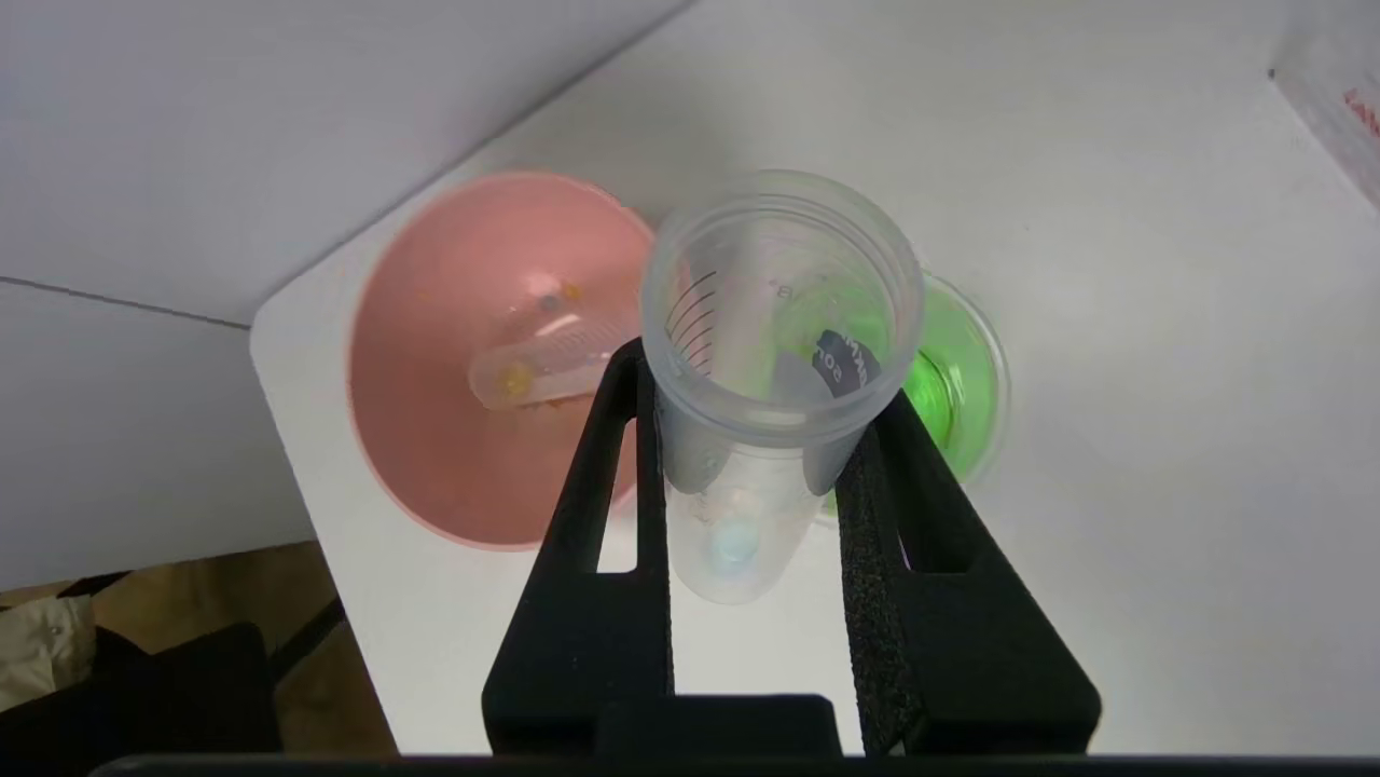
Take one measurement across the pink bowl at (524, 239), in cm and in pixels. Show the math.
Real size ~ 15.0 cm
Opposite edges: (412, 516), (550, 173)
Size in pixels = sqrt((550 - 412)**2 + (516 - 173)**2) = 370 px
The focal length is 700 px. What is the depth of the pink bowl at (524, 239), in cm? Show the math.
Distance = focal length * real size / size in pixels = 700 * 15.0 / 370 = 28.4 cm
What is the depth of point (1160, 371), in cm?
28.5
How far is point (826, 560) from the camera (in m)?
0.313
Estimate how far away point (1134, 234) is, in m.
0.292
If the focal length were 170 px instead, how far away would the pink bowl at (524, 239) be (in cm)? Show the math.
Distance = focal length * real size / size in pixels = 170 * 15.0 / 370 = 6.9 cm
